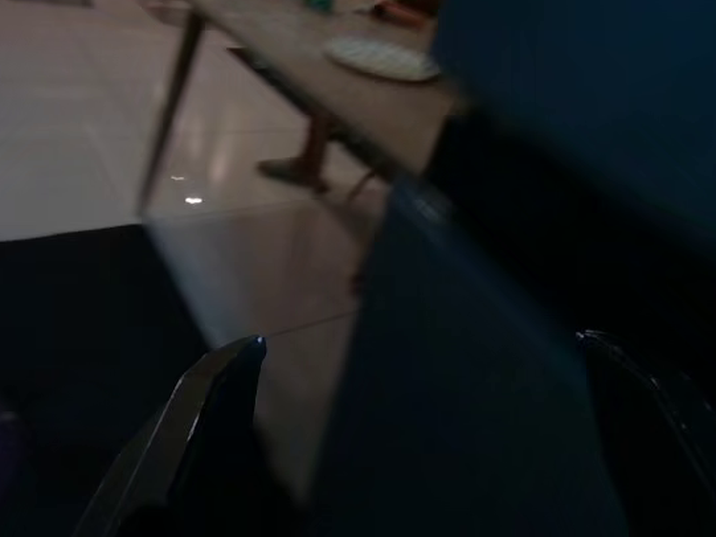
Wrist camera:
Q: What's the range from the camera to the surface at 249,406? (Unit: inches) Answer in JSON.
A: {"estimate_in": 4.0}
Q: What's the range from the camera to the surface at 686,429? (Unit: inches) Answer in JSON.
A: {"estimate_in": 2.9}
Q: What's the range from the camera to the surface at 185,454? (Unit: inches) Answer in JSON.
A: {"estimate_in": 2.9}
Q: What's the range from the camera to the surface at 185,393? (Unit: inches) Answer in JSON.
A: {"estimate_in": 3.3}
